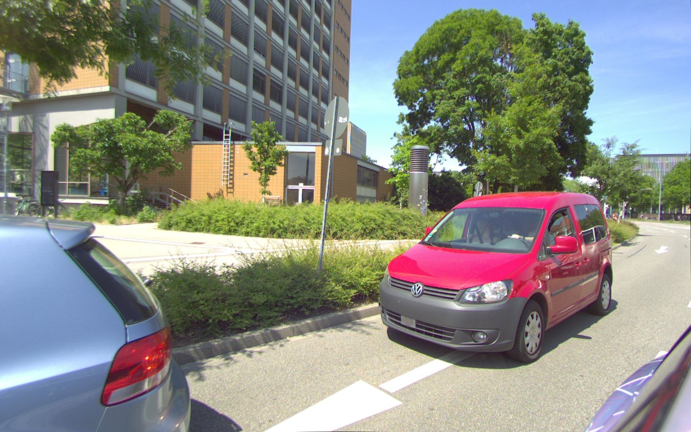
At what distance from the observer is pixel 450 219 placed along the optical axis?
529 cm

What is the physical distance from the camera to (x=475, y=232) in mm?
5803

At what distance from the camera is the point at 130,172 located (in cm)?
2129

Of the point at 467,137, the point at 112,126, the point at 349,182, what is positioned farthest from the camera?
the point at 467,137

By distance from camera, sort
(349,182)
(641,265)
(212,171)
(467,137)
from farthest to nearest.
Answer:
(467,137), (349,182), (212,171), (641,265)

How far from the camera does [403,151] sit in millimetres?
21931

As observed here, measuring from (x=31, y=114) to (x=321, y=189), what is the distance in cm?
2070

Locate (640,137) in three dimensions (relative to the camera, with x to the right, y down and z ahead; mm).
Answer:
(21999, -5251, 26273)

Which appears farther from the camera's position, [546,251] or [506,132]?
[506,132]

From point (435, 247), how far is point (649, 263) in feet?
35.8

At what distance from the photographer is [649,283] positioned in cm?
783

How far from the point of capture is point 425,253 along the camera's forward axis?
432cm

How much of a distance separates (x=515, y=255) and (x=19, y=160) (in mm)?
58689

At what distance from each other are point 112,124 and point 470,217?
21729 mm

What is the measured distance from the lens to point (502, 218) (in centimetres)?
551

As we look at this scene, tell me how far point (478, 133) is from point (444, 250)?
756 centimetres

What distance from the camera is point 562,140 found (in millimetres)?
30827

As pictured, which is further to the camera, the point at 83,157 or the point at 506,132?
the point at 83,157

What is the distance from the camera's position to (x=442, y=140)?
39.7 meters

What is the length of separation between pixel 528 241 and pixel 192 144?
79.8 ft

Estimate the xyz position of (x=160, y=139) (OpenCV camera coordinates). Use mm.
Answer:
(-10383, -3987, 20528)

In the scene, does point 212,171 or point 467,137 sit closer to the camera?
point 212,171

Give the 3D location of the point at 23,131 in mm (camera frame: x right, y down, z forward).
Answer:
(-22059, -5364, 24820)
